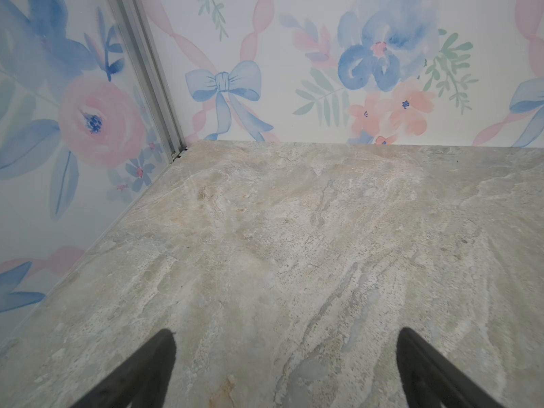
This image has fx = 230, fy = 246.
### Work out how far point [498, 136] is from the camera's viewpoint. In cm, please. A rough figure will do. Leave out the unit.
40

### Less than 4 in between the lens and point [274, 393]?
no

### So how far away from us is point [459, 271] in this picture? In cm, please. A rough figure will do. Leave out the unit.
21

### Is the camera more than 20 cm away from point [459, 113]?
yes

